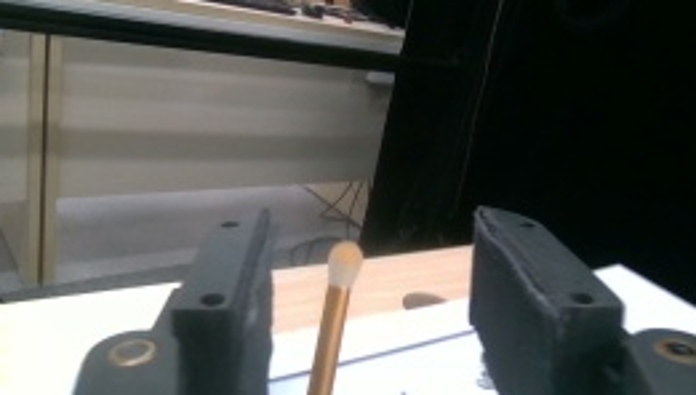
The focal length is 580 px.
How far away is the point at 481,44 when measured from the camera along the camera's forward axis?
143.4cm

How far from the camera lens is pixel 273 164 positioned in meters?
1.755

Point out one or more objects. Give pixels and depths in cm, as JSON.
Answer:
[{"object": "gold-handled makeup brush", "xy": [324, 380], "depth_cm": 17.1}]

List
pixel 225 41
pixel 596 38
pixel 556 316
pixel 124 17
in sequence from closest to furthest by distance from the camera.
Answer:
pixel 556 316
pixel 124 17
pixel 225 41
pixel 596 38

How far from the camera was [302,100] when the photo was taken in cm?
171.6

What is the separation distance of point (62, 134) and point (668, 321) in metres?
1.270

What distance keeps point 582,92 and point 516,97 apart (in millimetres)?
169

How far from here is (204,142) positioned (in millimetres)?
1570

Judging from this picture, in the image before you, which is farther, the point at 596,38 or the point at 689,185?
the point at 596,38

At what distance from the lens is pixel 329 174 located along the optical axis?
1.921m

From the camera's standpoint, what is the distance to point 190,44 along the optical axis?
1.001m

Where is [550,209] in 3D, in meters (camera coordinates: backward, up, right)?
(-1.433, -0.030, 0.490)

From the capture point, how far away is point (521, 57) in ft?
4.776

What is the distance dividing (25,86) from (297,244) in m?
1.052

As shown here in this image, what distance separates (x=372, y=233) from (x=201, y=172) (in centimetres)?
50.6

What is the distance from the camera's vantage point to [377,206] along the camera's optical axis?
5.103ft

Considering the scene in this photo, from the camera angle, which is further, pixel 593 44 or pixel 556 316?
pixel 593 44

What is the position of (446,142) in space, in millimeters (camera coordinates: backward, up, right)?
(-1529, 141, 254)
